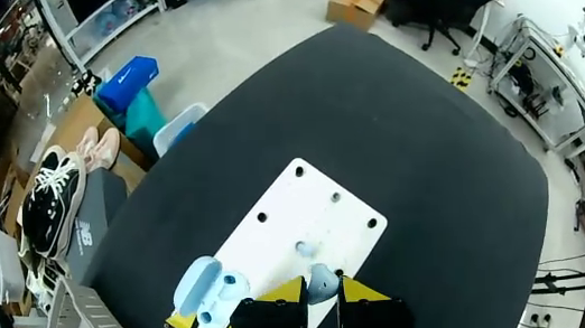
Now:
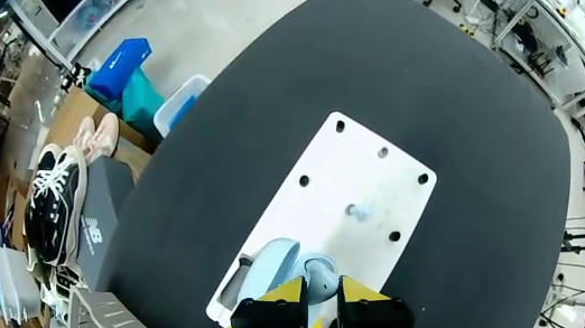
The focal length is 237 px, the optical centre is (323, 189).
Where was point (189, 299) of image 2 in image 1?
[157, 306]
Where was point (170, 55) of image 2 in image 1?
[177, 77]
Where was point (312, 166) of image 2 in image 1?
[270, 205]
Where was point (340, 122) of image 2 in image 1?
[299, 168]
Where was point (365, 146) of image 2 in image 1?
[320, 190]
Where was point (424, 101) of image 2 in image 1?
[386, 149]
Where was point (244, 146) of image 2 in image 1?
[217, 181]
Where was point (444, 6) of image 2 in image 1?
[443, 49]
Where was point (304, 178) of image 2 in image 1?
[261, 215]
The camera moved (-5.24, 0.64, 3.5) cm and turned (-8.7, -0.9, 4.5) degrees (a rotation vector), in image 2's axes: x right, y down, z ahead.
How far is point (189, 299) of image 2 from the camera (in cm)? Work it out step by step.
Match in image 1: (157, 306)
Lens distortion: too large to triangulate
Estimated depth ≈ 23.9 cm
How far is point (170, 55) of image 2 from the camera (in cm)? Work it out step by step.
Match in image 1: (177, 77)
Lens distortion: too large to triangulate
Estimated depth ≈ 116.8 cm
